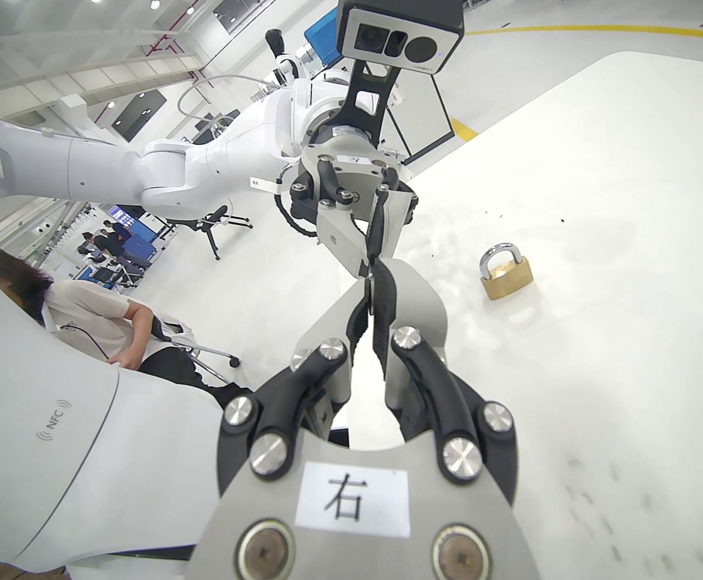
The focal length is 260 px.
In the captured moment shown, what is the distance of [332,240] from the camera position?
148mm

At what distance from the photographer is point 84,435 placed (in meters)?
0.231

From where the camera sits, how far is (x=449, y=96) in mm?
2553

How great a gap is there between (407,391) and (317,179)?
135 millimetres

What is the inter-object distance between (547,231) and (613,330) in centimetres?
12.4

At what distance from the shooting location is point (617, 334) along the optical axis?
184mm

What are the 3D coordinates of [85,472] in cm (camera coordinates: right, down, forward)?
(-26.0, 18.3, 21.9)

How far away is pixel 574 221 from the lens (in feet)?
0.854

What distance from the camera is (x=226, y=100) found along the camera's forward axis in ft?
15.788

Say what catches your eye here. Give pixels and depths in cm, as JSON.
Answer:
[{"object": "white table", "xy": [605, 163], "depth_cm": 27.8}]

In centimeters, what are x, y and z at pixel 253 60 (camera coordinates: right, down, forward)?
(-189.4, -402.8, 456.1)

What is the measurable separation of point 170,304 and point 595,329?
13.517 ft

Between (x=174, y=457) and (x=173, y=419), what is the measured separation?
0.043 meters

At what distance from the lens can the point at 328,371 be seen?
82 millimetres

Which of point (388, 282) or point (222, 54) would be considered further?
point (222, 54)

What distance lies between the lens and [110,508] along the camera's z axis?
218 millimetres

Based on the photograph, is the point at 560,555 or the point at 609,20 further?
the point at 609,20

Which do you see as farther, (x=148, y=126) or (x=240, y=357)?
(x=148, y=126)
